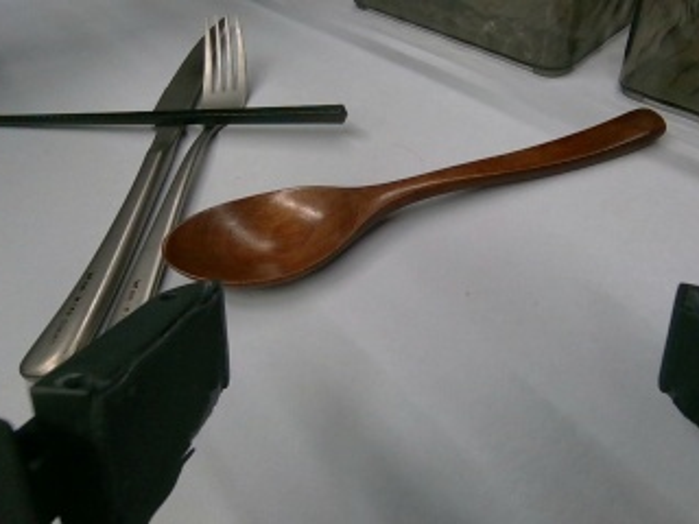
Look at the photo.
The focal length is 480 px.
camera depth of the surface at (291,204):
166 millimetres
pixel of the wooden spoon:
(370,206)
the surface at (193,313)–the surface at (566,101) distance:
175 millimetres
